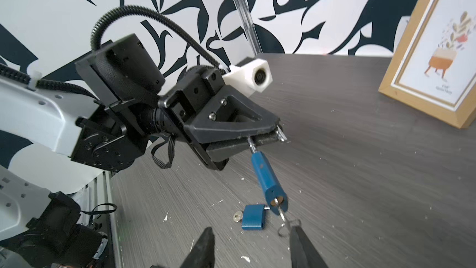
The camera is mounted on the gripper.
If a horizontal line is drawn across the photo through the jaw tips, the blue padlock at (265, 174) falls above it.
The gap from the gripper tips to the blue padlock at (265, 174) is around 40 millimeters.
